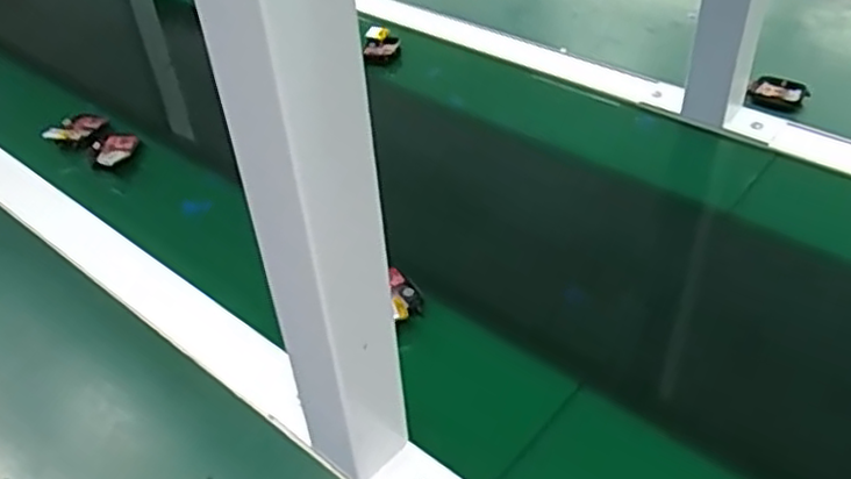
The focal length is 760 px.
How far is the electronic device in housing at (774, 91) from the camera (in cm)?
68.2
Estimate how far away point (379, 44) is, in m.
0.795
